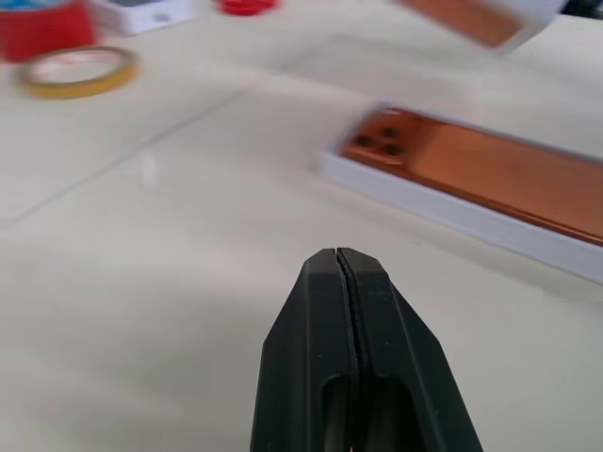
nearest to cam (the spot at pixel (375,190)|the spot at pixel (85,94)):
The spot at pixel (375,190).
closer to viewer the spot at pixel (342,142) vs the spot at pixel (376,276):
The spot at pixel (376,276).
the white box @ (442,210) z distance from camera:
215 millimetres.
